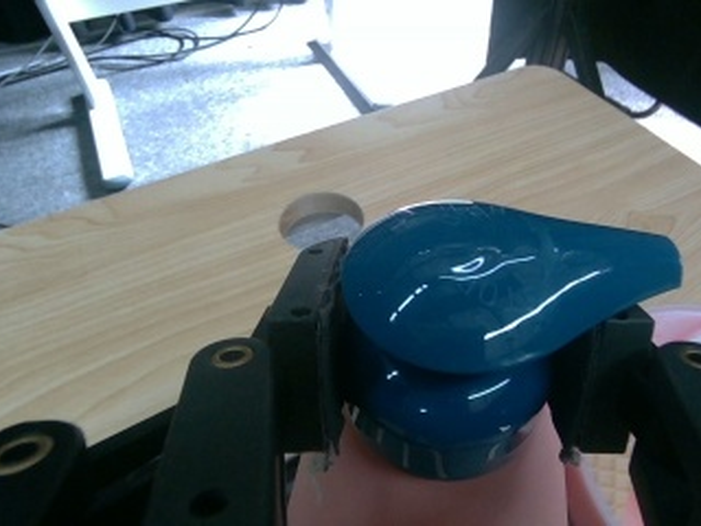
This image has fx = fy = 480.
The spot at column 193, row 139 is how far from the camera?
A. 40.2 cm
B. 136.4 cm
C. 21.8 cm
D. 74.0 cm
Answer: B.
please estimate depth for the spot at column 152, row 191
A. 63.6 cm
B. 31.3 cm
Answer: B.
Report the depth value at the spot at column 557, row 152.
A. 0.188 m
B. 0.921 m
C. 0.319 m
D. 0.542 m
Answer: C.
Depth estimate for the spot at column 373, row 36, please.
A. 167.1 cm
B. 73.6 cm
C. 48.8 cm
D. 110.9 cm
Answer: A.
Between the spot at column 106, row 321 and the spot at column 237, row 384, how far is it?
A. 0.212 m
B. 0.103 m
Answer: A.
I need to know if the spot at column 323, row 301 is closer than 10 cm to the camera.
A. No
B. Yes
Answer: B.
